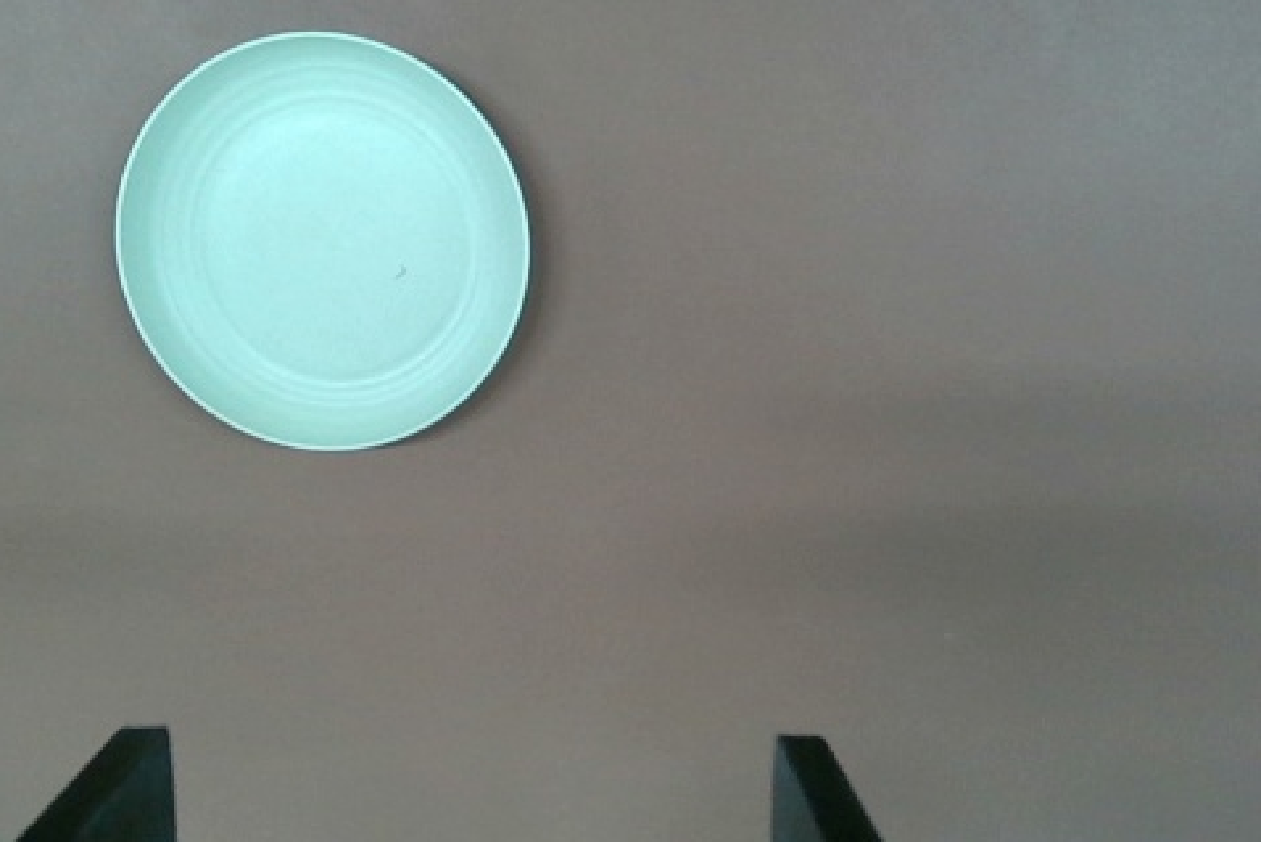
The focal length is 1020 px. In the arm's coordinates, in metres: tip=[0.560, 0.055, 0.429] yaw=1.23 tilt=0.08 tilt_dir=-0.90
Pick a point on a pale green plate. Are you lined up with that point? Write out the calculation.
Pale green plate: at (323, 246)
Where the gripper would land: (553, 354)
Error right in the picture ~ -0.127 m
Error up in the picture ~ 0.063 m
Picture right, in the arm's axes = (cos(yaw), sin(yaw)) = (cos(1.23), sin(1.23)) = (0.334, 0.942)
Picture up, in the arm's axes = (-sin(yaw), cos(yaw)) = (-0.942, 0.334)
Move = error right * picture right + error up * picture up = -0.127 * (0.334, 0.942) + 0.063 * (-0.942, 0.334) = (-0.102, -0.099) m
Target = tip + move = (0.560, 0.055) + (-0.102, -0.099) = (0.458, -0.044) m
Distance to move = sqrt((-0.102)**2 + (-0.099)**2) = 0.142 m
Lined up (within 0.02 m)? 0.142 >= 0.02, so no
